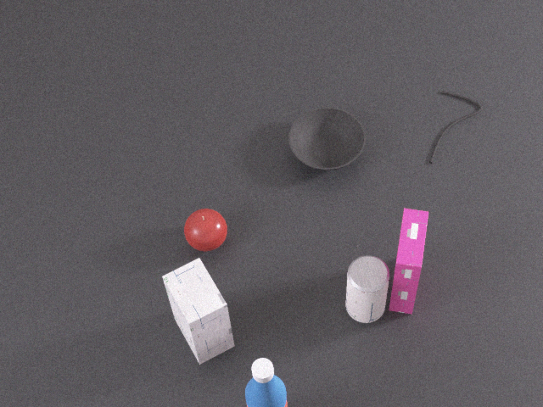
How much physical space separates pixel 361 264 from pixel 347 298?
8.1cm

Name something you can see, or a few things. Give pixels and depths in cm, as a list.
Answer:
- can [366,288]: 146.7 cm

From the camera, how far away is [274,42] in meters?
1.907

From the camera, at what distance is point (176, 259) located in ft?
5.406

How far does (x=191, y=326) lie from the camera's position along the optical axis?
1419 mm

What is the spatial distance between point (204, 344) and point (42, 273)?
1.136 ft

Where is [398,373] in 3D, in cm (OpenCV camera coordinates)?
(20.5, 27.5, 151.9)

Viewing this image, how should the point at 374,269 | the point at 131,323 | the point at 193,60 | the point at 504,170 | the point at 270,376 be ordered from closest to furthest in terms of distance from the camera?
the point at 270,376, the point at 374,269, the point at 131,323, the point at 504,170, the point at 193,60

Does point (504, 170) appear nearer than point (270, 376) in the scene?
No

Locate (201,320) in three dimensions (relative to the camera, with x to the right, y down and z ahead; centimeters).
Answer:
(-10.6, 17.6, 141.9)

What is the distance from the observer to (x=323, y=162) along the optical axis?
5.711 ft

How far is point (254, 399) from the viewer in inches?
52.78

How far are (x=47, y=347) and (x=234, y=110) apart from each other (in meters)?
0.575

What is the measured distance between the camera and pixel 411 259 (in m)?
1.441

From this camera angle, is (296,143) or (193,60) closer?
(296,143)

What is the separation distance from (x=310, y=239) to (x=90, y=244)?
39.1 centimetres

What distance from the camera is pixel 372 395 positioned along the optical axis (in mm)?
1501

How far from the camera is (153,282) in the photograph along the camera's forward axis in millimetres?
1625
